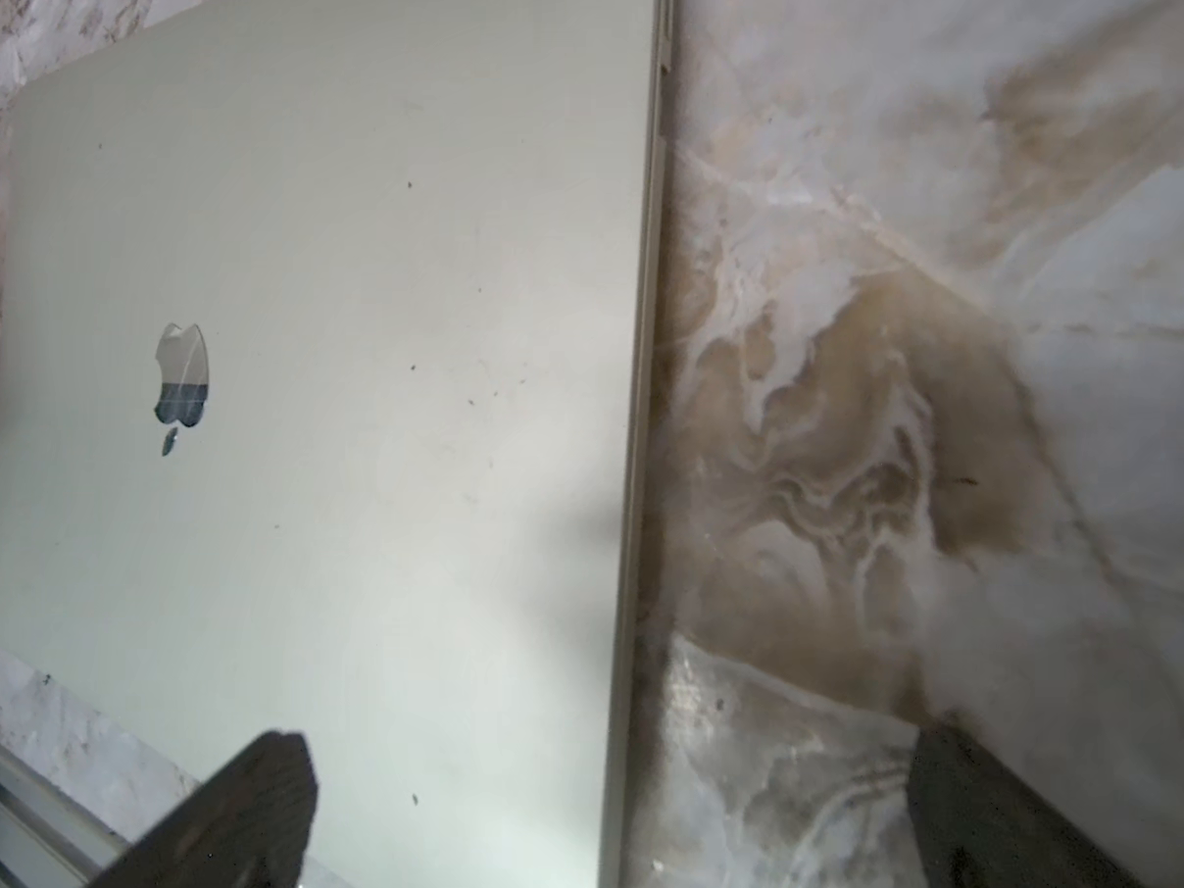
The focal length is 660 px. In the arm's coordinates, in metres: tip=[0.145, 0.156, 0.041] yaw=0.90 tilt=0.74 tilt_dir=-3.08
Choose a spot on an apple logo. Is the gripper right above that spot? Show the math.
Apple logo: pixel (179, 347)
Where the gripper would land: (709, 689)
Offset right in the picture ≈ -0.169 m
Offset up in the picture ≈ 0.066 m
Picture right, in the arm's axes = (cos(yaw), sin(yaw)) = (cos(0.90), sin(0.90)) = (0.622, 0.783)
Picture up, in the arm's axes = (-sin(yaw), cos(yaw)) = (-0.783, 0.622)
Move = offset right × picture right + offset up × picture up = -0.169 × (0.622, 0.783) + 0.066 × (-0.783, 0.622) = (-0.157, -0.091) m
Target = tip + move = (0.145, 0.156) + (-0.157, -0.091) = (-0.012, 0.065) m
Length of the move = √((-0.157)² + (-0.091)²) = 0.181 m
Lined up (within 0.02 m)? 0.181 ≥ 0.02, so no
